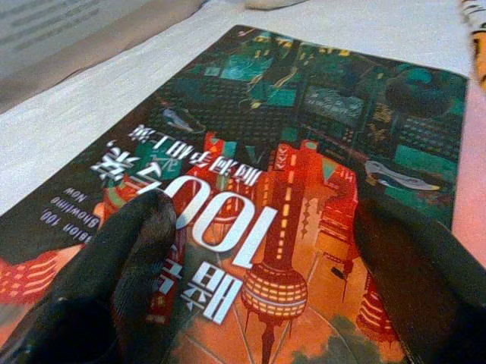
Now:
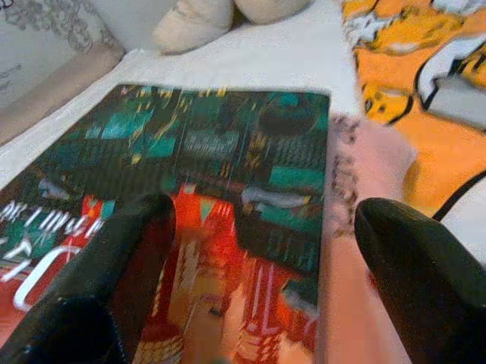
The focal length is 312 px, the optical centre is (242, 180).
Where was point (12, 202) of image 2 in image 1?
[142, 124]
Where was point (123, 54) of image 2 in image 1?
[203, 3]
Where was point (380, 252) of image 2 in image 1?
on the gripper
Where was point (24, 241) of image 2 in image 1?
[154, 162]
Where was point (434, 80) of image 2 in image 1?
out of view
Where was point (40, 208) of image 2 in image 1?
[167, 135]
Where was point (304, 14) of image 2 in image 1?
out of view
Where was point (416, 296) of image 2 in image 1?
on the gripper
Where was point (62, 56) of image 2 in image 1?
out of view
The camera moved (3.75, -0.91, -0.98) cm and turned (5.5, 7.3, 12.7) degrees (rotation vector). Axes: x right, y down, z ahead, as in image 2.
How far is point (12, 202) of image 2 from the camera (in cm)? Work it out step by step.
In image 1: (142, 124)
Lens distortion: small
Without the rotation = (142, 124) rotated by (-5.5, -7.3, -12.7) degrees = (90, 181)
Disparity in x = 90 - 12 = 78 px
Pixels from centre = 90 - 242 = -152 px
Depth = (focal length * move right - pixels from centre * move ahead) / disparity = (312 * 3.75 - (-152) * (-0.98)) / 78 = (1170 - 148.96) / 78 = 1021.04 / 78 = 13.1 cm
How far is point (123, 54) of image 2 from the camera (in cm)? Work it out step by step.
In image 1: (203, 3)
Lens distortion: small
Without the rotation = (203, 3) rotated by (-5.5, -7.3, -12.7) degrees = (130, 52)
Disparity in x = 130 - 123 = 7 px, too small to triangulate
Depth by eye: about 112.4 cm
